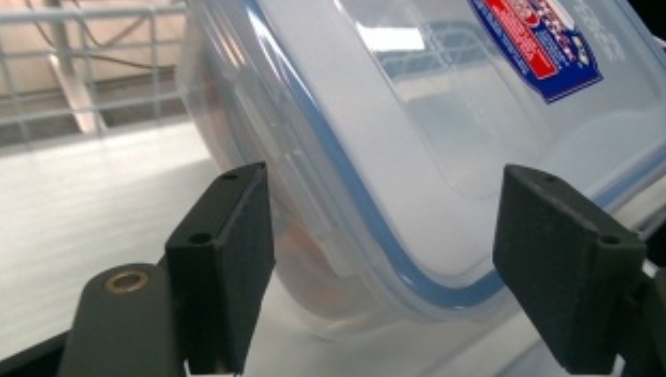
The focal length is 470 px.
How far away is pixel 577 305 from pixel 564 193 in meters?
0.024

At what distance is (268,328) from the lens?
0.352 m

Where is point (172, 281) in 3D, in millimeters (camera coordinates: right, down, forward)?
(-28, 16, 82)

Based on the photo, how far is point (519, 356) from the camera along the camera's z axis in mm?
383

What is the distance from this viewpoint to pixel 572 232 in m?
0.081

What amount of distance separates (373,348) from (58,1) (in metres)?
1.486

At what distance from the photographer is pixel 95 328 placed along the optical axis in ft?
0.218

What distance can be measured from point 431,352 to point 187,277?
1.064 feet

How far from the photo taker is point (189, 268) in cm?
8.2

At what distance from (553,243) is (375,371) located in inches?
11.33

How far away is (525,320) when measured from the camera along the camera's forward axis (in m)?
0.408

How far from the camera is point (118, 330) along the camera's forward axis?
0.066m

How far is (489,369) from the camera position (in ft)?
1.196

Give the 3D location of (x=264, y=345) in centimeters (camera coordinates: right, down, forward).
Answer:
(-5.0, 11.7, 34.1)

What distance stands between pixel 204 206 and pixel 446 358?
32.2cm

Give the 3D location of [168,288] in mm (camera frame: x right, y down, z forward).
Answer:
(-27, 16, 76)

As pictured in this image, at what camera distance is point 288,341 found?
1.139 ft
